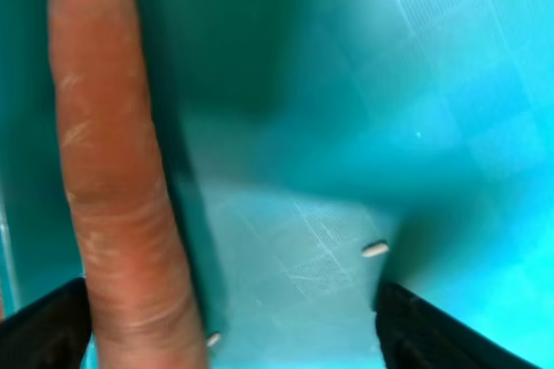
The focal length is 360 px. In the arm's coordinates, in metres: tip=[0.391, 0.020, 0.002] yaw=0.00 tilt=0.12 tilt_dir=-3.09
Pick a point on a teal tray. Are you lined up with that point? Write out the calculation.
Teal tray: at (372, 92)
Going straight down, the gripper lands at: (236, 277)
Gap right in the picture ≈ 0.029 m
Gap up in the picture ≈ 0.053 m
Picture right, in the arm's axes = (cos(yaw), sin(yaw)) = (cos(0.00), sin(0.00)) = (1.000, 0.000)
Picture up, in the arm's axes = (-sin(yaw), cos(yaw)) = (0.000, 1.000)
Move = gap right × picture right + gap up × picture up = 0.029 × (1.000, 0.000) + 0.053 × (0.000, 1.000) = (0.029, 0.053) m
New position = tip + move = (0.391, 0.020) + (0.029, 0.053) = (0.420, 0.073) m
Length of the move = √(0.029² + 0.053²) = 0.060 m
Lined up (within 0.02 m)? 0.060 ≥ 0.02, so no
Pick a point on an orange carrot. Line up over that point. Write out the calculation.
Orange carrot: at (141, 293)
Going straight down, the gripper lands at: (236, 277)
Gap right in the picture ≈ -0.018 m
Gap up in the picture ≈ 0.014 m (measured in the arm's xy plane; from this camera angle, the point appears below the landing spot)
Picture right, in the arm's axes = (cos(yaw), sin(yaw)) = (cos(0.00), sin(0.00)) = (1.000, 0.000)
Picture up, in the arm's axes = (-sin(yaw), cos(yaw)) = (0.000, 1.000)
Move = gap right × picture right + gap up × picture up = -0.018 × (1.000, 0.000) + 0.014 × (0.000, 1.000) = (-0.018, 0.014) m
New position = tip + move = (0.391, 0.020) + (-0.018, 0.014) = (0.373, 0.034) m
Length of the move = √((-0.018)² + 0.014²) = 0.023 m
Lined up already (within 0.02 m)? 0.023 ≥ 0.02, so no
